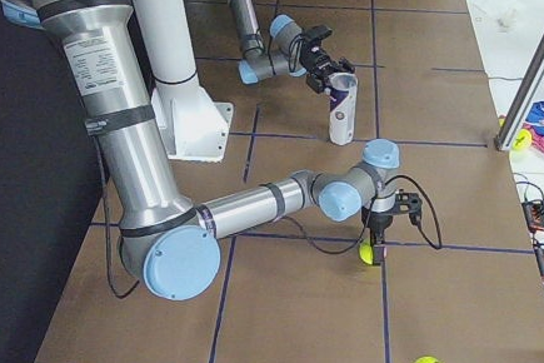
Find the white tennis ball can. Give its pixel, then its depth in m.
(343, 84), 1.332 m
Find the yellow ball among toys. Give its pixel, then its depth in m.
(523, 140), 1.545 m
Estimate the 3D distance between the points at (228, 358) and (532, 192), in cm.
109.3
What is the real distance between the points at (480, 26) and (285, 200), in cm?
164.0
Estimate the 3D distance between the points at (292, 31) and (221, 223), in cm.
76.7
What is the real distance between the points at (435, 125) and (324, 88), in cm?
43.9
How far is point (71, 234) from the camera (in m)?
1.35
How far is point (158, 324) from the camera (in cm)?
110.0
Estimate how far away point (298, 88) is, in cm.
162.5
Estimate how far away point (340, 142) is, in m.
1.44
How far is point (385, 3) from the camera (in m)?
1.96
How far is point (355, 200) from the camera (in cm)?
90.8
